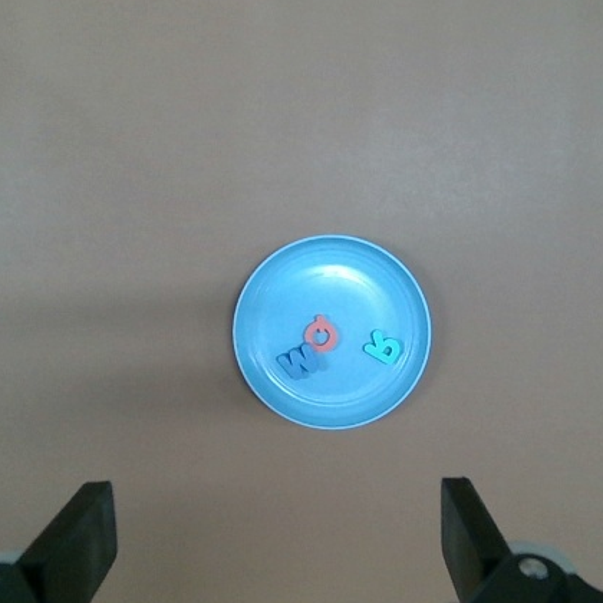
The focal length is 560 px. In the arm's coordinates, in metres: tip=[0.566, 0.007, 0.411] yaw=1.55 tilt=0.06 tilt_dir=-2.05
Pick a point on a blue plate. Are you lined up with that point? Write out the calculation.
Blue plate: pixel (332, 330)
Spot straight below the gripper: (322, 307)
Offset right in the image ≈ 0.010 m
Offset up in the image ≈ -0.024 m
Image right, in the arm's axes = (cos(yaw), sin(yaw)) = (cos(1.55), sin(1.55)) = (0.021, 1.000)
Image up, in the arm's axes = (-sin(yaw), cos(yaw)) = (-1.000, 0.021)
Move = offset right × image right + offset up × image up = 0.010 × (0.021, 1.000) + (-0.024) × (-1.000, 0.021) = (0.024, 0.009) m
Target = tip + move = (0.566, 0.007) + (0.024, 0.009) = (0.590, 0.016) m
Distance to move = √(0.024² + 0.009²) = 0.026 m
Lined up (within 0.02 m)? 0.026 ≥ 0.02, so no
